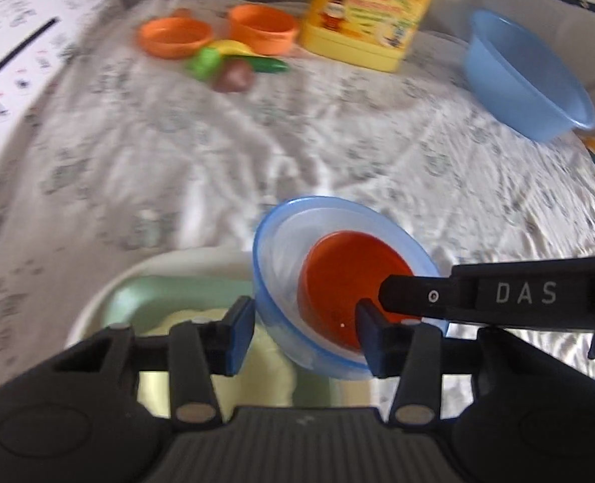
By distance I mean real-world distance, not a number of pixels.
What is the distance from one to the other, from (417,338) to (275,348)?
14.8 centimetres

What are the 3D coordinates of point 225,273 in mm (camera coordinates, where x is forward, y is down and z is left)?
(248, 22, 49)

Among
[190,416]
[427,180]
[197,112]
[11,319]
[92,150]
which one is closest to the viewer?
[190,416]

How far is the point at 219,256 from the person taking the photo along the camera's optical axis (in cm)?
25.0

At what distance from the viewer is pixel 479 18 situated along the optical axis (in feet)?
1.608

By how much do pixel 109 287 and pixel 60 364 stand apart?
15.5cm

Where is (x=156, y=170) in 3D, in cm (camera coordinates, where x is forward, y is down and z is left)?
(30.0, -6.0, 12.1)

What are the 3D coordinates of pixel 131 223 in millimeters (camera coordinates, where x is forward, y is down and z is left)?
(264, -12, 126)

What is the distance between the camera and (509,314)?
0.296 ft

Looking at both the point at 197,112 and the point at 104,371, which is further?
the point at 197,112

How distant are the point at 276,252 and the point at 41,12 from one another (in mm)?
463

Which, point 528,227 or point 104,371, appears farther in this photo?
point 528,227

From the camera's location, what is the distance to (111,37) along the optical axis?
396 mm

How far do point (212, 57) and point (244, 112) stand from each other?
78 mm

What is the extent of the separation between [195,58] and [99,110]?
0.136 m

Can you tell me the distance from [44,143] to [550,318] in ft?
1.256

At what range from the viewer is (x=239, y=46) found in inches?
15.67

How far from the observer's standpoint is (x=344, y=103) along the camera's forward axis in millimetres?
409

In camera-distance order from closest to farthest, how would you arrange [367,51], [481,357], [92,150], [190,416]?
[190,416]
[481,357]
[92,150]
[367,51]

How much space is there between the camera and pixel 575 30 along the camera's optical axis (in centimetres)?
48.5

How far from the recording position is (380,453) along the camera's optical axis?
53 millimetres

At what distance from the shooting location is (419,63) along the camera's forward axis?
529mm

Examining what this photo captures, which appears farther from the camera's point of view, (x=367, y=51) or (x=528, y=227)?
(x=367, y=51)
